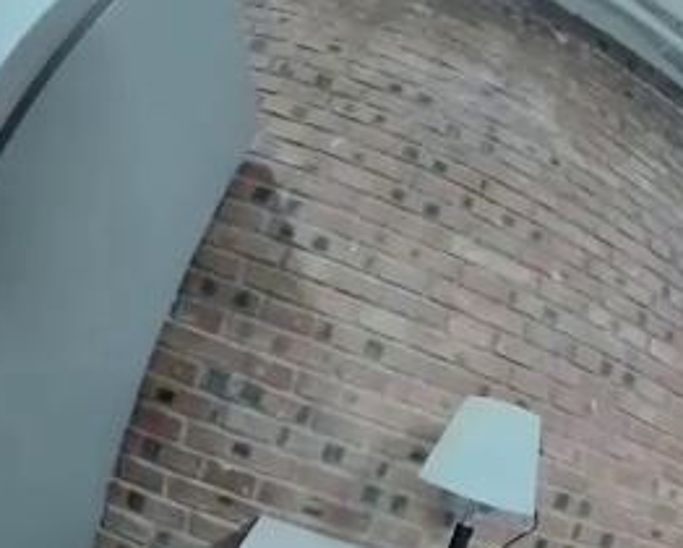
Give me the depth of the spot at (379, 447).
A: 1390mm
B: 729mm
B
Determine whether the spot at (595, 150) or the spot at (149, 395) is closer to the camera.
A: the spot at (149, 395)
B: the spot at (595, 150)
A
If I'm looking through this camera, how far away is the spot at (238, 69)?
A: 663mm
B: 469mm
C: 935mm
A
